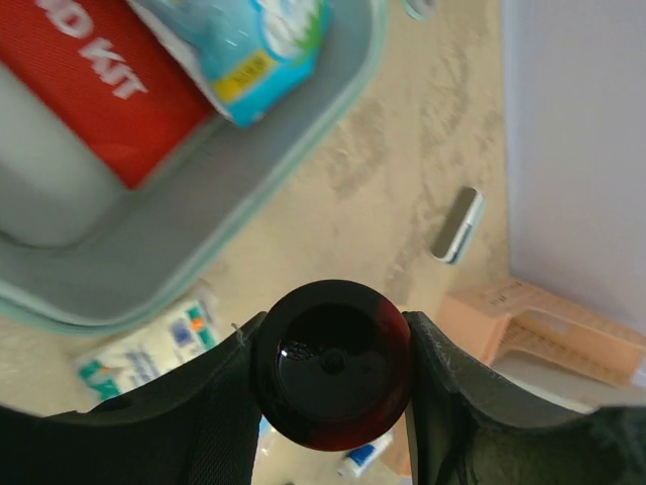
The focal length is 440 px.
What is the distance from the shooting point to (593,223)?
642 millimetres

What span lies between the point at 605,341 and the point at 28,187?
0.881m

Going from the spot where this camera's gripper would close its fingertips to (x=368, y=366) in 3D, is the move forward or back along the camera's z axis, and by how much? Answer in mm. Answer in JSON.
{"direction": "back", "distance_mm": 30}

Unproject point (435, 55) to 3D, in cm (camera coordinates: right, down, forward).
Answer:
(11.2, -18.5, 42.0)

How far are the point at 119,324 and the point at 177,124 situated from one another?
0.108 m

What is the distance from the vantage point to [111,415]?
2.61 inches

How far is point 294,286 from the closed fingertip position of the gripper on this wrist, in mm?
257

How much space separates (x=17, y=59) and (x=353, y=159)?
255 mm

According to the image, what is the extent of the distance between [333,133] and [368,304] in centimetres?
26.3

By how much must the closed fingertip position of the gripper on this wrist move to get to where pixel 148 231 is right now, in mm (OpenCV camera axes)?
(-98, -32, 89)

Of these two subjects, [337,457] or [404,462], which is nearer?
[337,457]

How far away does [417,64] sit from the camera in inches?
15.97

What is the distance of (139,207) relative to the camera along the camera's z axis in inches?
9.93

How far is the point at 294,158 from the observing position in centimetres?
23.4

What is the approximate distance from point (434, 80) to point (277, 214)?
223mm

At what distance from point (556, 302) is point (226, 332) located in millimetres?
688

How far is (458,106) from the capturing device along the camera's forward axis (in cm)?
48.5

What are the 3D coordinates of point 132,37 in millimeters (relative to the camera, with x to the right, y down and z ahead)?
(-87, -94, 208)

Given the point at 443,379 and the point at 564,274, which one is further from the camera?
the point at 564,274

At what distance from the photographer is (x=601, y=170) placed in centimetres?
56.2

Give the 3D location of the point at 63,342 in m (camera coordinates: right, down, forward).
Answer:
(-0.153, 0.059, 0.272)

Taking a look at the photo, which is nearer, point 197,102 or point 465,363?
point 465,363

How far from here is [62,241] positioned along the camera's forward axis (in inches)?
9.54

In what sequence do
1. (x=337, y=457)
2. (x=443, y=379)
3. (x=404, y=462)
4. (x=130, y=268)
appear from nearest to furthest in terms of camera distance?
(x=443, y=379) < (x=130, y=268) < (x=337, y=457) < (x=404, y=462)

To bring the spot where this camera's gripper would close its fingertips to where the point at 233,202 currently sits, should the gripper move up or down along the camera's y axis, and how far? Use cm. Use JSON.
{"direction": "up", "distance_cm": 4.7}

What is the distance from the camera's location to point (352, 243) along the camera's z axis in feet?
1.447

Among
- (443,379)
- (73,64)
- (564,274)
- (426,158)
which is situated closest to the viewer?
(443,379)
